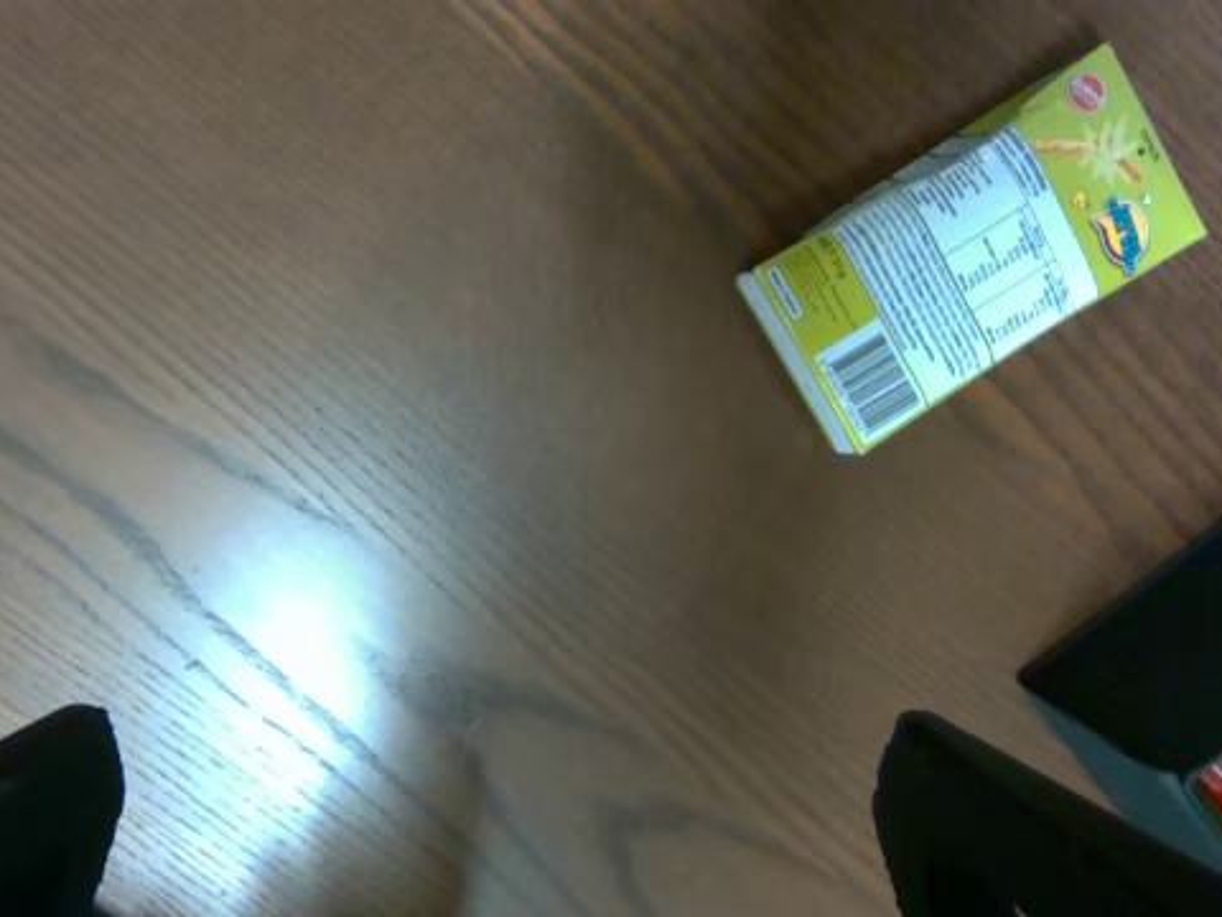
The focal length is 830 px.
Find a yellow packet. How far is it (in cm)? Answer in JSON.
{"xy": [1037, 212], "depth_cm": 28.7}
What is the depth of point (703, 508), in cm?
33.3
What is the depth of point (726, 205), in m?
0.318
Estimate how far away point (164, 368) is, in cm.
32.3
